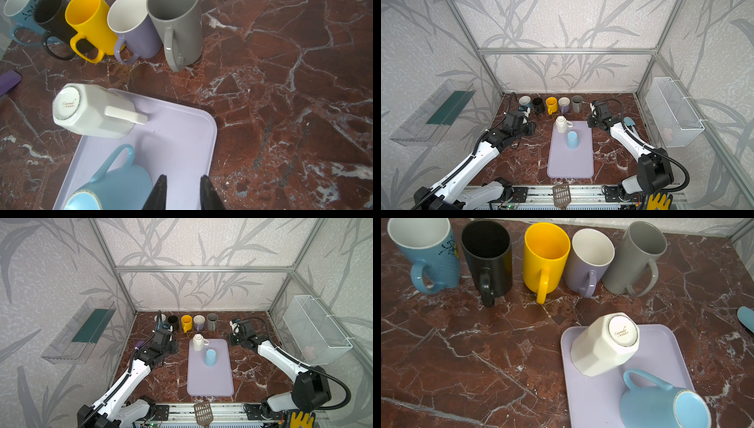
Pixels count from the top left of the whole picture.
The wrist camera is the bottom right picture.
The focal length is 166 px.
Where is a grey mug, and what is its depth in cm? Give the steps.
Pixel: (636, 257)
Edge pixels: (615, 250), (658, 270)
Apparent size = sqrt((658 - 615)**2 + (270 - 250)**2) = 47 px
Real size ~ 8.8 cm
Depth = focal length * real size / apparent size = 166 * 8.8 / 47 = 31.1 cm
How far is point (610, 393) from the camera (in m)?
0.321
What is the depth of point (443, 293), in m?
0.330
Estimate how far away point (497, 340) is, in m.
0.318
